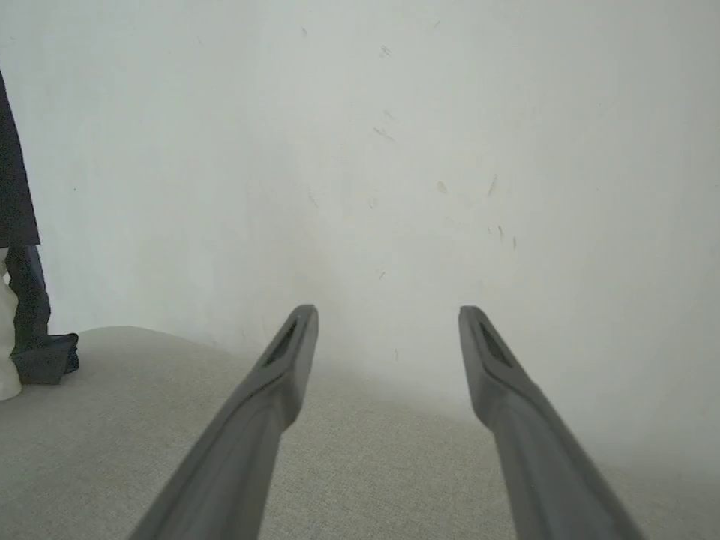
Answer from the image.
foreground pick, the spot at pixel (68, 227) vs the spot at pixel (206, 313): The spot at pixel (206, 313)
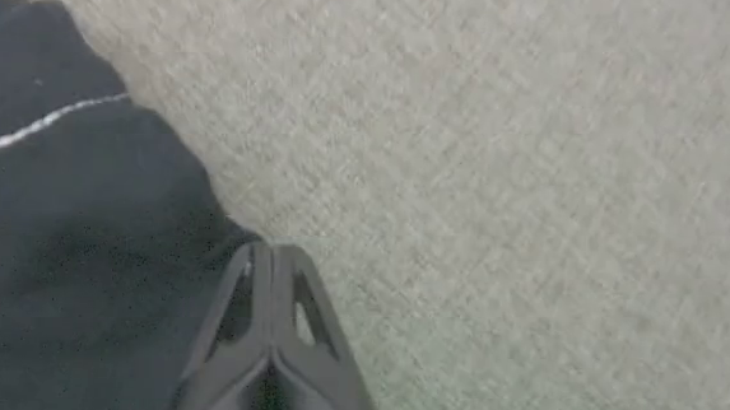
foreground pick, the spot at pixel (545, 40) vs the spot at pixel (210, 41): The spot at pixel (210, 41)
